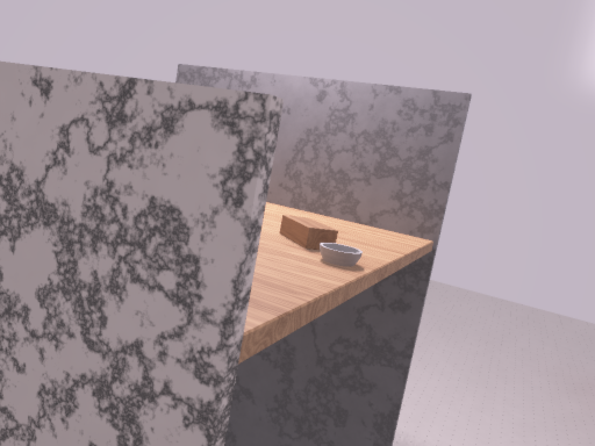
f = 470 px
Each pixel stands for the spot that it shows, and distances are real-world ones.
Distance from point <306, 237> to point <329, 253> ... 108 mm
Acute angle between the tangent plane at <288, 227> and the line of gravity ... 0°
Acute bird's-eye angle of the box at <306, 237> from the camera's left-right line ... 66°
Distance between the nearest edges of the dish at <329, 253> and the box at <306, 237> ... 48 mm
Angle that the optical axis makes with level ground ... 8°
